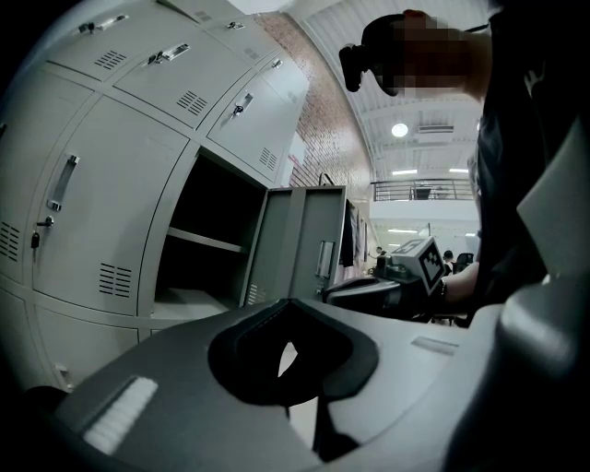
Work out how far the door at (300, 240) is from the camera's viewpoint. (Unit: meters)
I'd say 0.373m.

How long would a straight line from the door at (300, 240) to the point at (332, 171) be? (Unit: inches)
It's about 77.9in.

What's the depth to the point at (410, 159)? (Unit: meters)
About 3.289m from the camera.

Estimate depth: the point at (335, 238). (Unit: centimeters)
Estimated at 33.7cm.

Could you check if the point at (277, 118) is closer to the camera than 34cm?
No

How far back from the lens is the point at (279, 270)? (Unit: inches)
Somewhere near 14.7in.

